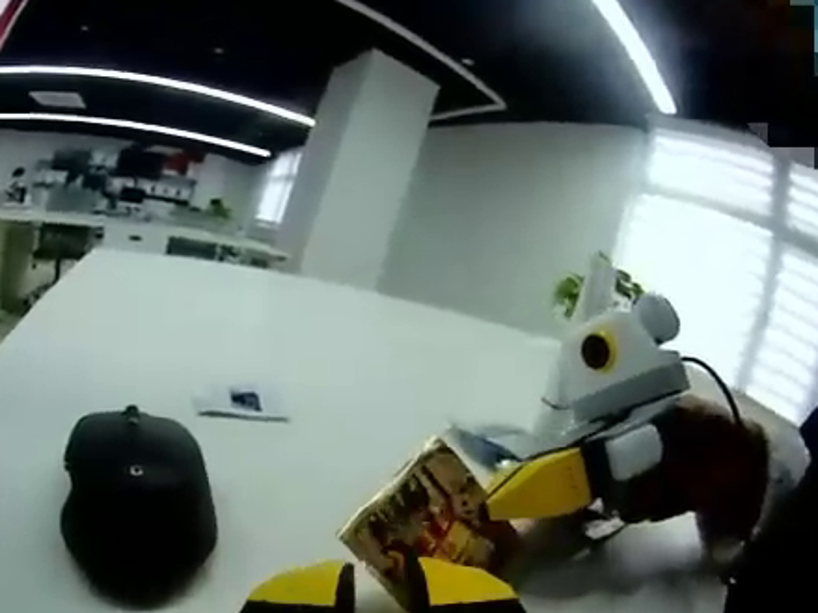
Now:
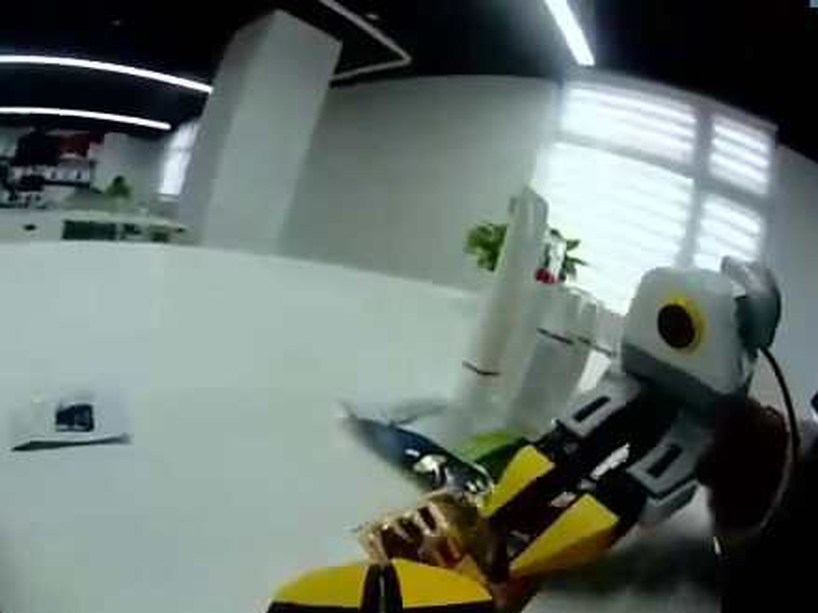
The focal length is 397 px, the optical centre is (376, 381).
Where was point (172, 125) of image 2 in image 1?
[272, 153]
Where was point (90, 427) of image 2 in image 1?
[257, 408]
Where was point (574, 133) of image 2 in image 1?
[660, 183]
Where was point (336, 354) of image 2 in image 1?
[438, 382]
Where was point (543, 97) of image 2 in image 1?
[631, 146]
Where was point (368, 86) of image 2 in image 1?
[466, 128]
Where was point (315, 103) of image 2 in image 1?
[415, 141]
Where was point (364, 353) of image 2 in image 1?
[461, 384]
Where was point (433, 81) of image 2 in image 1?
[528, 126]
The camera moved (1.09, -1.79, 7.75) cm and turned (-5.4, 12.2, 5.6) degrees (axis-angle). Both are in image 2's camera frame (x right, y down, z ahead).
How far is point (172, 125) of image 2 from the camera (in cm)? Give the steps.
In image 1: (272, 153)
Lens distortion: too large to triangulate
Depth by eye ≈ 453.3 cm
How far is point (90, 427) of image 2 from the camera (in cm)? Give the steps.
In image 1: (257, 408)
Lens distortion: too large to triangulate
Depth by eye ≈ 15.9 cm
